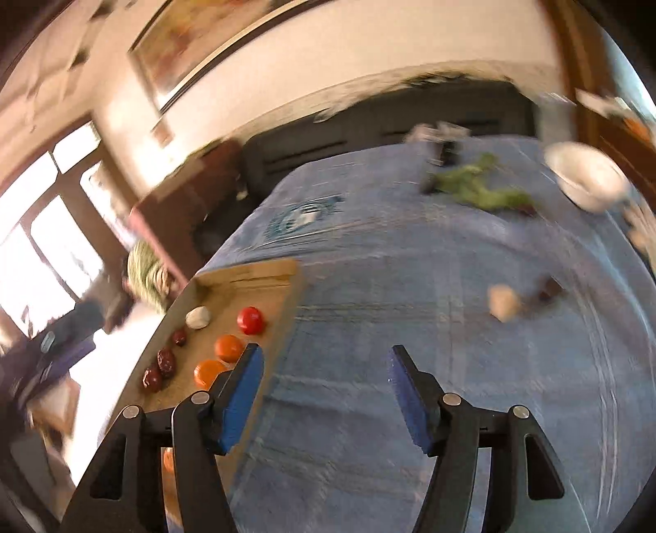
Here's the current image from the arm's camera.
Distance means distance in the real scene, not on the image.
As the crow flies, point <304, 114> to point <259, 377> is 1.72 metres.
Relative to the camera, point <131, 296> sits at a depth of 2.46 metres.
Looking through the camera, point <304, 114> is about 1.38 metres away.
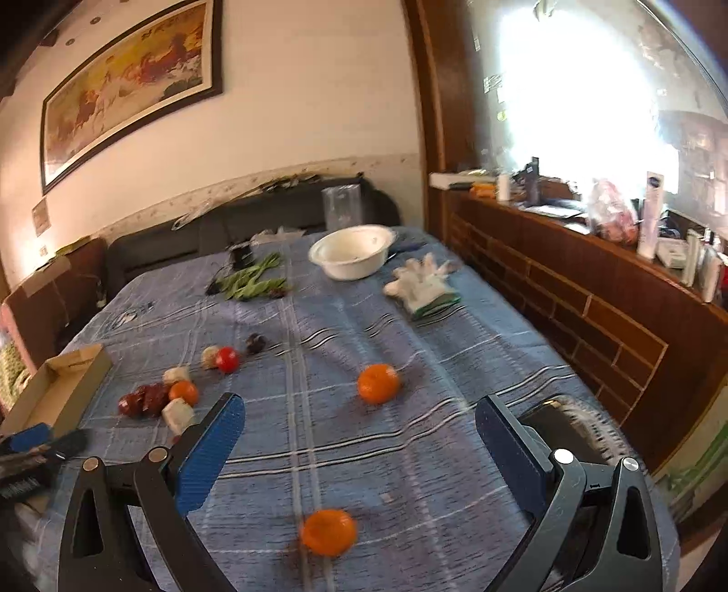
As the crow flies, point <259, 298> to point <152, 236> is 1.41 metres.
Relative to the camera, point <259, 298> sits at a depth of 0.45 metres.
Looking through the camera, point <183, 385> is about 0.25 metres away.
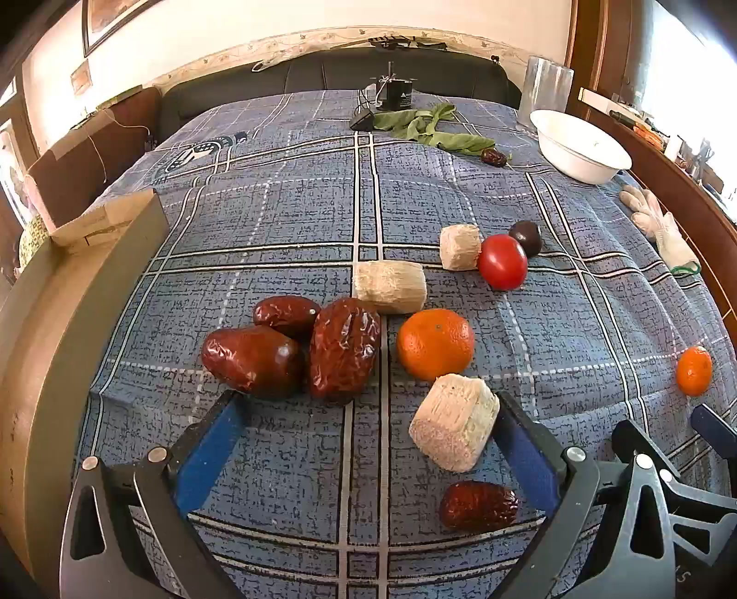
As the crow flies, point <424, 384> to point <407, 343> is 0.02 metres.
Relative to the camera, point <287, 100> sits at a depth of 0.43 metres.
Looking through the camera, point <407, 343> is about 0.11 metres away.
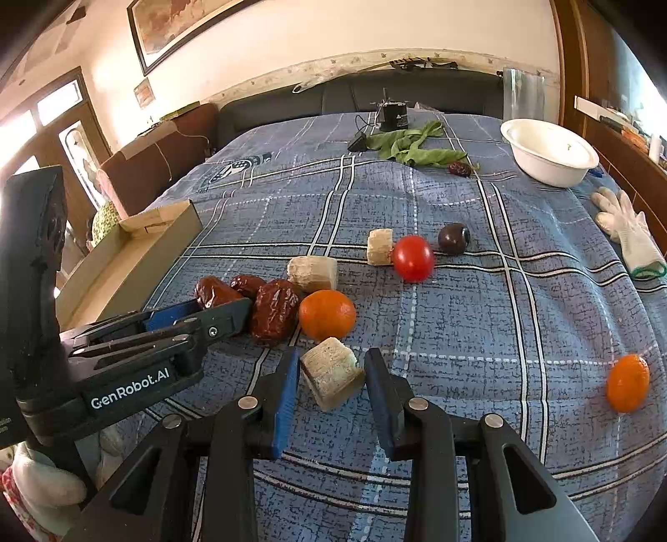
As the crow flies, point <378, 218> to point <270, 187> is 0.16 metres.
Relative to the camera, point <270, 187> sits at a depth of 0.30 metres.
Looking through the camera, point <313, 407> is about 0.12 metres away.
